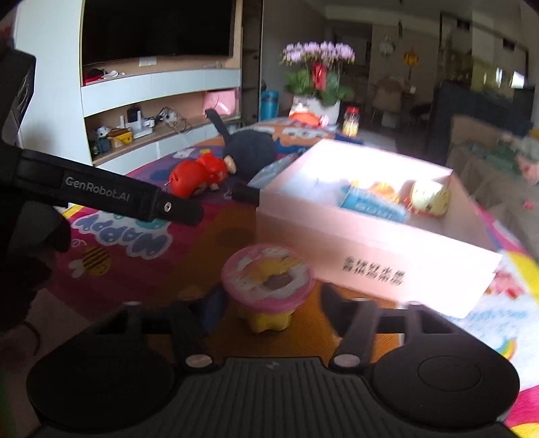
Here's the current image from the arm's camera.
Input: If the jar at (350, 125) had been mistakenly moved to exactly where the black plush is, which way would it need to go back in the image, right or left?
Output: right
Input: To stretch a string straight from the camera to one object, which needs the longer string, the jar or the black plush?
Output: the jar
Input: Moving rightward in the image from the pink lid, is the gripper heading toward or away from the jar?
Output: toward
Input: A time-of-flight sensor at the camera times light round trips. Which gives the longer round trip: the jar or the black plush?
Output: the jar
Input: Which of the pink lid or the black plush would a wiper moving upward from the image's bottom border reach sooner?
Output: the pink lid
